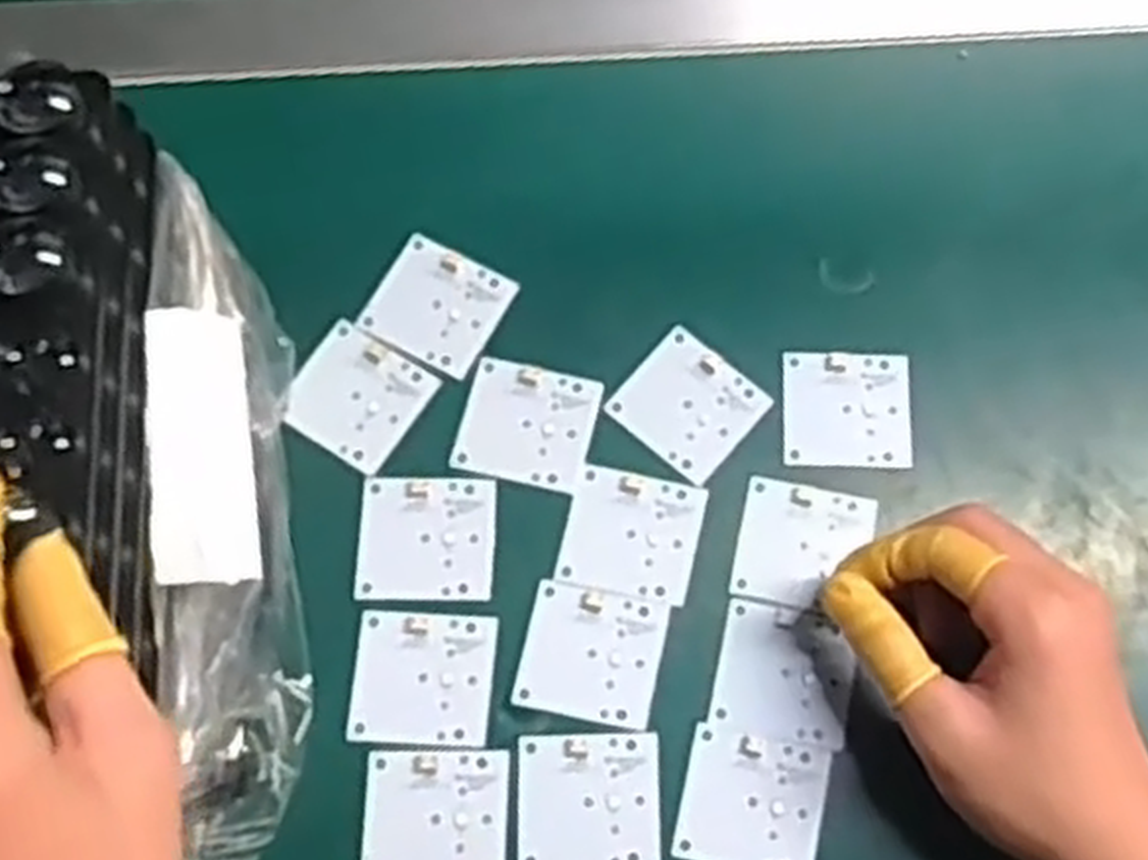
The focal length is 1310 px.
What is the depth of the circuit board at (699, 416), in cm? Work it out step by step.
Edge pixels: (639, 364), (738, 445)
Actual span ≈ 4.8 cm
Span in the image = sqrt((738 - 639)^2 + (445 - 364)^2) = 128 px
Depth = focal length * actual span / span in the image = 1310 * 4.8 / 128 = 49.1 cm
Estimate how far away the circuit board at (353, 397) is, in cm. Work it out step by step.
Edge pixels: (304, 362), (409, 430)
Actual span ≈ 4.7 cm
Span in the image = sqrt((409 - 304)^2 + (430 - 362)^2) = 125 px
Depth = focal length * actual span / span in the image = 1310 * 4.7 / 125 = 49.3 cm
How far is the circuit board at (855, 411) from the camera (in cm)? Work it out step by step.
Edge pixels: (782, 411), (911, 411)
Actual span ≈ 4.9 cm
Span in the image = 911 - 782 = 129 px
Depth = focal length * actual span / span in the image = 1310 * 4.9 / 129 = 49.8 cm
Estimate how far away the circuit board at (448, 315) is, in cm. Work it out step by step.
Edge pixels: (385, 273), (491, 337)
Actual span ≈ 4.8 cm
Span in the image = sqrt((491 - 385)^2 + (337 - 273)^2) = 124 px
Depth = focal length * actual span / span in the image = 1310 * 4.8 / 124 = 50.7 cm
